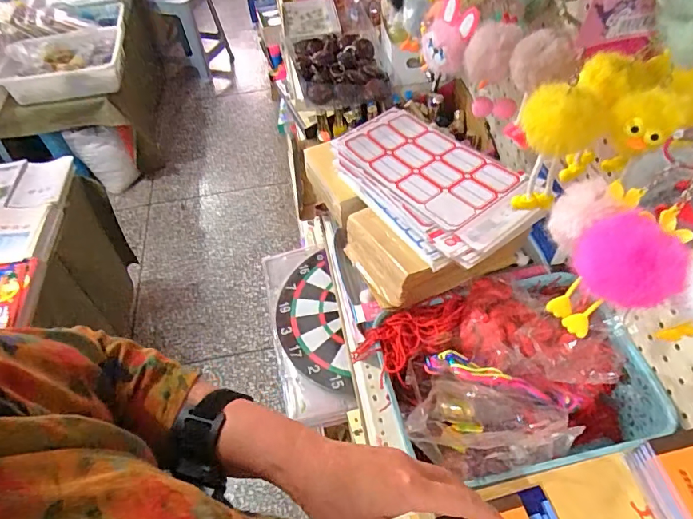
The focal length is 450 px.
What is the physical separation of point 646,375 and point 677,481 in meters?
0.155

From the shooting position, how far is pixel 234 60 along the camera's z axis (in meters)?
2.505

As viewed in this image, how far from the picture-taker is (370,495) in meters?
0.314

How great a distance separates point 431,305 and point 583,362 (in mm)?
169

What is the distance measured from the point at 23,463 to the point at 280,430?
0.569 feet

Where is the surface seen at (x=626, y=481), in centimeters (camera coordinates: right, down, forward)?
(25.4, 20.2, 42.1)

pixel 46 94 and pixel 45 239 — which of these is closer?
pixel 45 239

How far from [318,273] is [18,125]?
147.2 centimetres

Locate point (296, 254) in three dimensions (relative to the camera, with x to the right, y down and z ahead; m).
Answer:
(-0.110, -0.011, 0.989)

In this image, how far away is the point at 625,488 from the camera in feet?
1.369

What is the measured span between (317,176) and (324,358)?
351 millimetres

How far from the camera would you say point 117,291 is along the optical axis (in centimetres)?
123.2

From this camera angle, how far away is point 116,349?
0.370m

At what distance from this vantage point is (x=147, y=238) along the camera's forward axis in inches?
70.49

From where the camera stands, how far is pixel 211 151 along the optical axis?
2111 millimetres

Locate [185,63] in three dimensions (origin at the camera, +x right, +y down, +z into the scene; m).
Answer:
(-0.856, -1.045, 2.395)

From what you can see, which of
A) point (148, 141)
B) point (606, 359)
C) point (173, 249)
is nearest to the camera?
point (606, 359)

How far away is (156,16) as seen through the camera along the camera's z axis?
7.094 ft

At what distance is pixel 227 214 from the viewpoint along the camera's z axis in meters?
1.855

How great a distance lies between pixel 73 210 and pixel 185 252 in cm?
58.0

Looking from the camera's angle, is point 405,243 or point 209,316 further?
point 209,316

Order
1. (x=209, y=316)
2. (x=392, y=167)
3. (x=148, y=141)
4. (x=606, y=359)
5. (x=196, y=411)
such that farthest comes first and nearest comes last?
(x=148, y=141)
(x=209, y=316)
(x=392, y=167)
(x=606, y=359)
(x=196, y=411)

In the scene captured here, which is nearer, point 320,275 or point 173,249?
point 320,275
